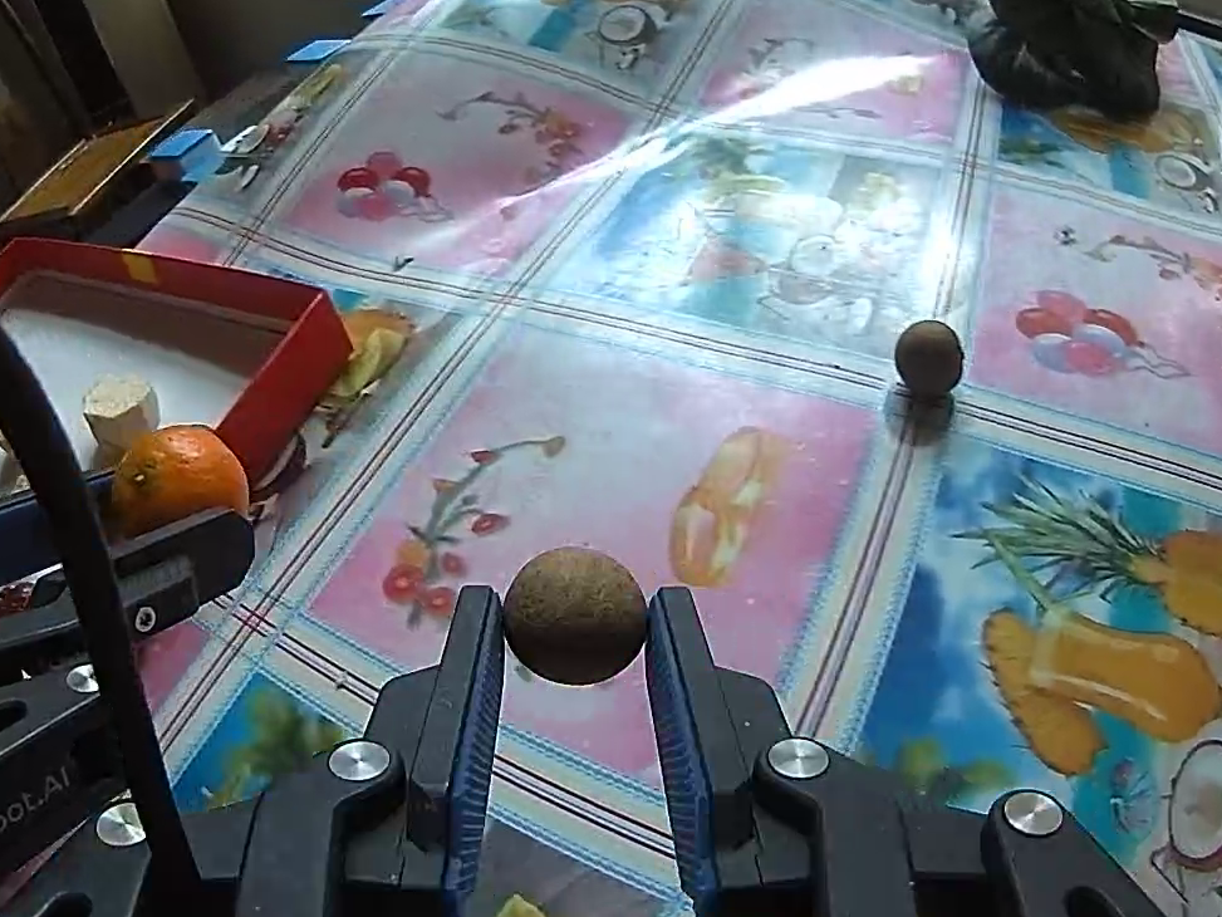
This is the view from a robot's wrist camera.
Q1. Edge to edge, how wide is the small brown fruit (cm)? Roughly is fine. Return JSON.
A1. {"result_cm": 2}

